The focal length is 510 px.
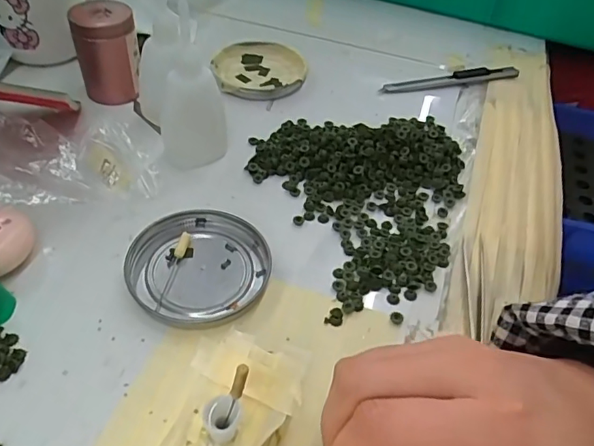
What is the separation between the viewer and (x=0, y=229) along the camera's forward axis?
28.3 cm

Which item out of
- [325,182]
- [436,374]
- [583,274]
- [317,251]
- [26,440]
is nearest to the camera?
[436,374]

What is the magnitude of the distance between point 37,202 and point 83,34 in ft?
0.46

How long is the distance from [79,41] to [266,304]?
0.791 feet

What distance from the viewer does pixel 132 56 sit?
383mm

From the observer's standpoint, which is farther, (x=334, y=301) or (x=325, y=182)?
(x=325, y=182)

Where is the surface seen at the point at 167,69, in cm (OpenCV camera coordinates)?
(-8.0, -9.5, 31.4)

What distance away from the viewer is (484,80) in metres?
0.46

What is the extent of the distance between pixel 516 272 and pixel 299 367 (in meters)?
0.16

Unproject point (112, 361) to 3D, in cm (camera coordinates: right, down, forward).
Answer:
(-9.1, 6.9, 25.2)

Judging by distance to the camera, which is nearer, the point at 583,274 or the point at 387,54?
the point at 387,54

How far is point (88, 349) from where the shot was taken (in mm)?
256

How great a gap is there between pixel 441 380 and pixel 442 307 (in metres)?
0.12

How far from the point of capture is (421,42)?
1.697ft

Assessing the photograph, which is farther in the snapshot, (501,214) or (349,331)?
(501,214)

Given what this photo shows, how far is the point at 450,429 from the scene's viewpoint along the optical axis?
0.528ft

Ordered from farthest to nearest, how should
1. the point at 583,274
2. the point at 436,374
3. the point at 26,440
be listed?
the point at 583,274, the point at 26,440, the point at 436,374

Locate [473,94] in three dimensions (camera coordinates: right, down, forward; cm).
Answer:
(15.4, -11.2, 44.9)

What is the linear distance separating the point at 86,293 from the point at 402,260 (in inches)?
7.12

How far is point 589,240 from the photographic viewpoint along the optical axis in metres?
0.81

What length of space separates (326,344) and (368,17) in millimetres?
408

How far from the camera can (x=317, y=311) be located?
0.925 feet

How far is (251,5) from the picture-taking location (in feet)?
1.74
